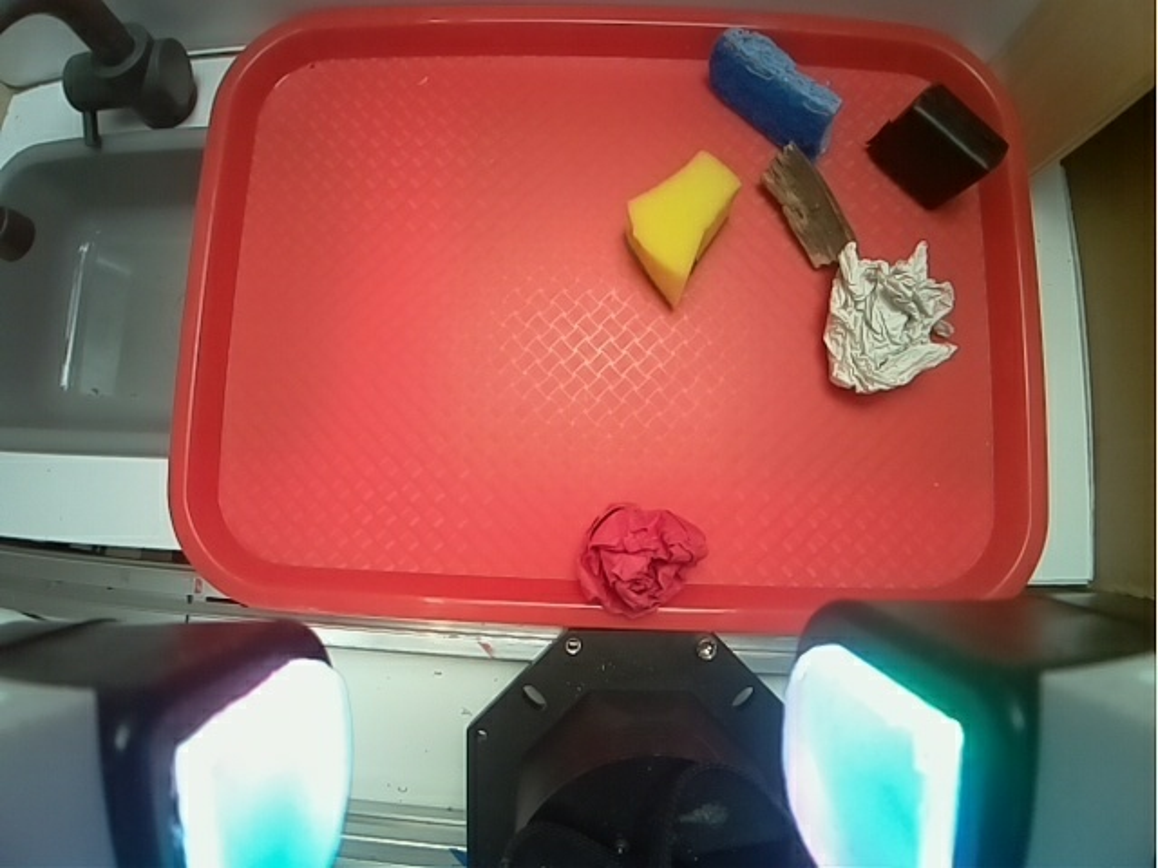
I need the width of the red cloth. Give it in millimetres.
48 mm.
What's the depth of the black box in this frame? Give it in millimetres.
267 mm.
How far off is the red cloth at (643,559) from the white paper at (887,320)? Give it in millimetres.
162 mm.
